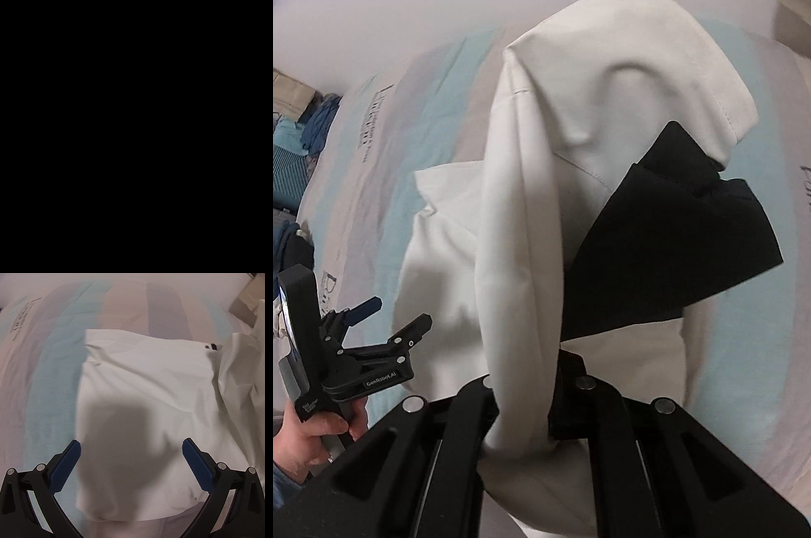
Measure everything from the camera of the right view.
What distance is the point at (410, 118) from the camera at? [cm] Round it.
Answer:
48 centimetres.
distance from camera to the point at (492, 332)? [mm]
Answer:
74 millimetres.
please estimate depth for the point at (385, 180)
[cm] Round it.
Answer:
48 centimetres.
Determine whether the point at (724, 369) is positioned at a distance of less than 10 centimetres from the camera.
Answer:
No.
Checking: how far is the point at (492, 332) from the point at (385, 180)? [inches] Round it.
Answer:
23 inches.
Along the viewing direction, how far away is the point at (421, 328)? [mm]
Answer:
240 millimetres.
